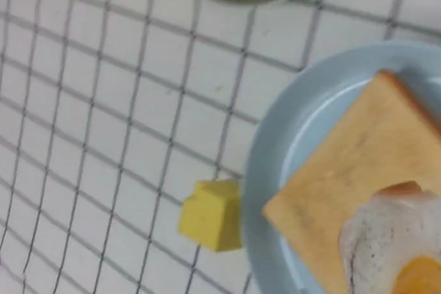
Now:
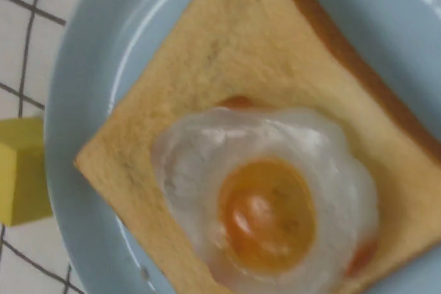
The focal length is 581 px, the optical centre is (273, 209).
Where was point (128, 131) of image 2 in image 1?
[302, 190]
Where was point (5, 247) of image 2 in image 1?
[195, 274]
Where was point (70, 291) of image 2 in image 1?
out of view
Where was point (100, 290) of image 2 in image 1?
out of view
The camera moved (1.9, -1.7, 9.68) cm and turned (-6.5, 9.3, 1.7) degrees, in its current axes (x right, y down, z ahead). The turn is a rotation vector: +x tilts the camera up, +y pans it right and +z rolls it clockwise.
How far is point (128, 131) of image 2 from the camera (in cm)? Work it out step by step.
In image 1: (302, 190)
Lens distortion: small
With the camera's turn undone = (302, 190) rotated by (6.5, -9.3, -1.7) degrees = (206, 124)
Disparity in x = 206 - 128 = 78 px
Pixels from centre = 206 - 273 = -67 px
Depth = (focal length * move right - pixels from centre * move ahead) / disparity = (581 * 1.9 - (-67) * 9.68) / 78 = (1103.9 - (-648.56)) / 78 = 1752.46 / 78 = 22.5 cm
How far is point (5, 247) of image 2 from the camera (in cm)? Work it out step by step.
In image 1: (195, 274)
Lens distortion: small
With the camera's turn undone = (195, 274) rotated by (6.5, -9.3, -1.7) degrees = (98, 213)
Disparity in x = 98 - 5 = 93 px
Pixels from centre = 98 - 273 = -175 px
Depth = (focal length * move right - pixels from centre * move ahead) / disparity = (581 * 1.9 - (-175) * 9.68) / 93 = (1103.9 - (-1694)) / 93 = 2797.9 / 93 = 30.1 cm
